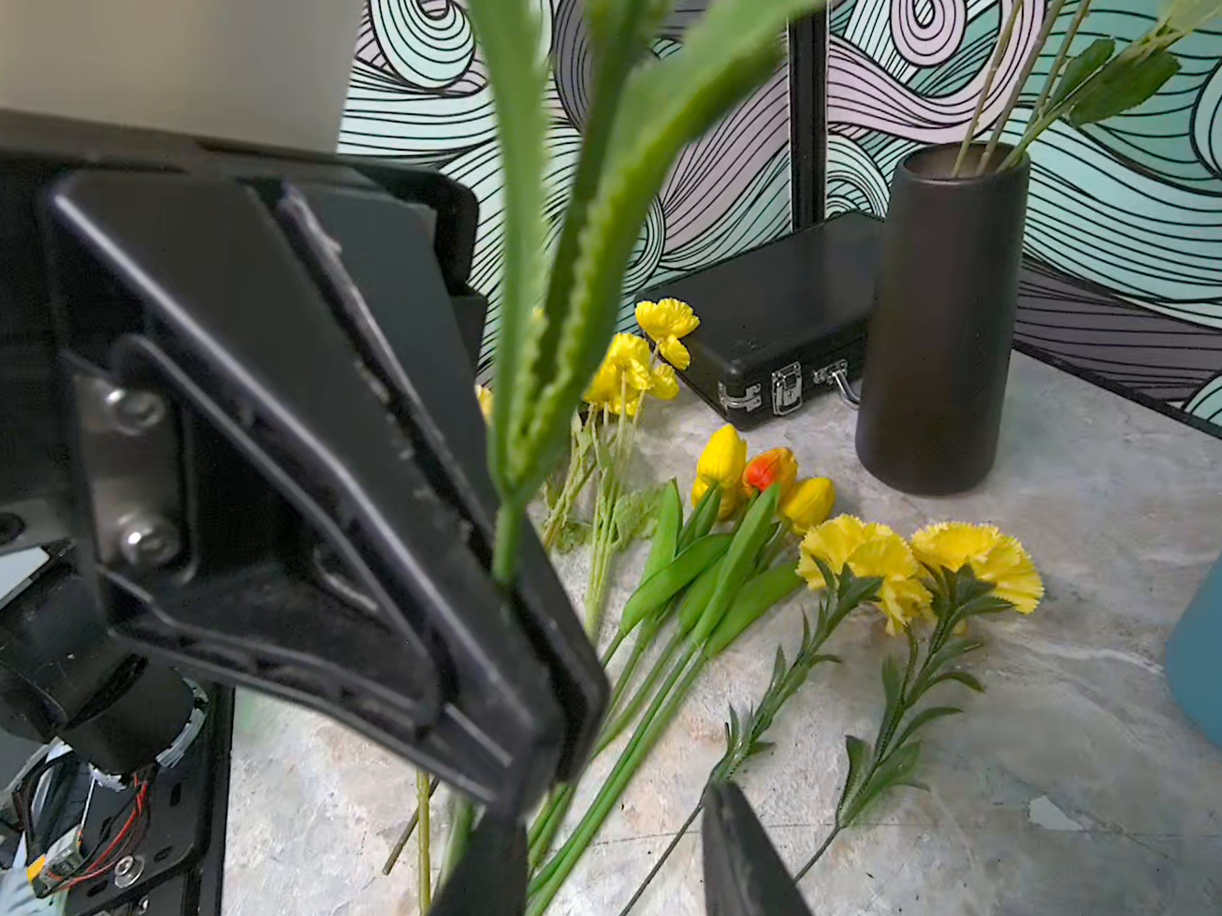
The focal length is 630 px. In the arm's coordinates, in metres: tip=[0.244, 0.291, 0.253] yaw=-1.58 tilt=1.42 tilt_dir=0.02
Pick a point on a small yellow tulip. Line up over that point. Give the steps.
Small yellow tulip: at (801, 499)
Where the gripper would land: (606, 819)
Offset right in the picture ≈ 0.110 m
Offset up in the picture ≈ 0.311 m
Picture right, in the arm's axes = (cos(yaw), sin(yaw)) = (cos(-1.58), sin(-1.58)) = (-0.009, -1.000)
Picture up, in the arm's axes = (-sin(yaw), cos(yaw)) = (1.000, -0.009)
Move = offset right × picture right + offset up × picture up = 0.110 × (-0.009, -1.000) + 0.311 × (1.000, -0.009) = (0.310, -0.113) m
New position = tip + move = (0.244, 0.291) + (0.310, -0.113) = (0.554, 0.178) m
Distance to move = √(0.310² + (-0.113)²) = 0.330 m
Lined up to begin with (within 0.02 m)? 0.330 ≥ 0.02, so no
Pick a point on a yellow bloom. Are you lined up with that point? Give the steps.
Yellow bloom: at (951, 545)
Where the gripper would land: (606, 819)
Offset right in the picture ≈ 0.179 m
Offset up in the picture ≈ 0.236 m
Picture right, in the arm's axes = (cos(yaw), sin(yaw)) = (cos(-1.58), sin(-1.58)) = (-0.009, -1.000)
Picture up, in the arm's axes = (-sin(yaw), cos(yaw)) = (1.000, -0.009)
Move = offset right × picture right + offset up × picture up = 0.179 × (-0.009, -1.000) + 0.236 × (1.000, -0.009) = (0.234, -0.181) m
New position = tip + move = (0.244, 0.291) + (0.234, -0.181) = (0.478, 0.110) m
Distance to move = √(0.234² + (-0.181)²) = 0.296 m
Lined up (within 0.02 m)? 0.296 ≥ 0.02, so no
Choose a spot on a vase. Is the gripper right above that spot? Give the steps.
Vase: at (951, 253)
Where the gripper would land: (606, 819)
Offset right in the picture ≈ 0.197 m
Offset up in the picture ≈ 0.327 m
Picture right, in the arm's axes = (cos(yaw), sin(yaw)) = (cos(-1.58), sin(-1.58)) = (-0.009, -1.000)
Picture up, in the arm's axes = (-sin(yaw), cos(yaw)) = (1.000, -0.009)
Move = offset right × picture right + offset up × picture up = 0.197 × (-0.009, -1.000) + 0.327 × (1.000, -0.009) = (0.325, -0.200) m
New position = tip + move = (0.244, 0.291) + (0.325, -0.200) = (0.569, 0.091) m
Distance to move = √(0.325² + (-0.200)²) = 0.382 m
Lined up (within 0.02 m)? 0.382 ≥ 0.02, so no
